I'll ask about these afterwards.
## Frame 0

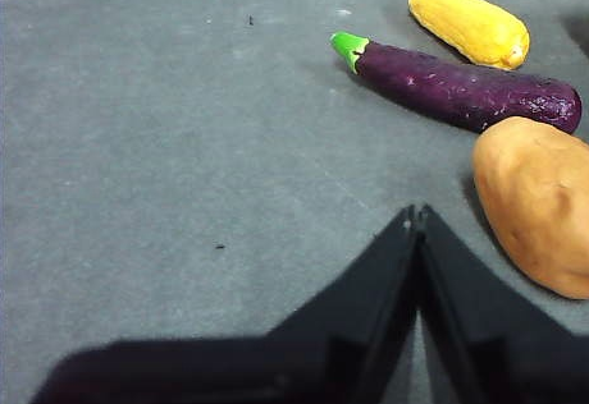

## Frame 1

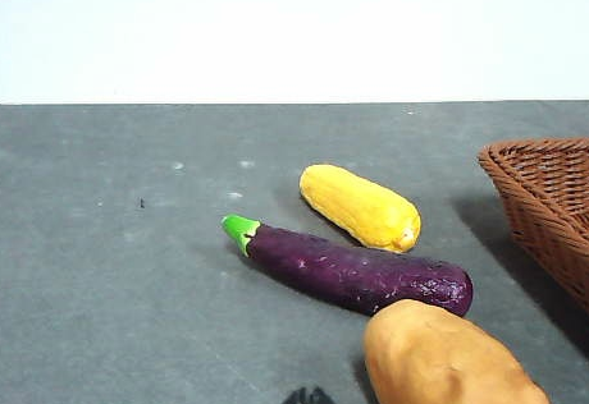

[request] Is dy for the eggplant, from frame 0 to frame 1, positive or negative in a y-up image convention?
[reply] negative
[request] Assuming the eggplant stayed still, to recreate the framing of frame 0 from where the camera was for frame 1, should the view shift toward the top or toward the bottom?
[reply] toward the bottom
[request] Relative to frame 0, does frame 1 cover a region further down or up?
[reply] up
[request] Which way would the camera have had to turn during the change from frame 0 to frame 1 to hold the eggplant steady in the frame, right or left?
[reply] left
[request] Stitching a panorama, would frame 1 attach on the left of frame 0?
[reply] no
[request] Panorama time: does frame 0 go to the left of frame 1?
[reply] yes
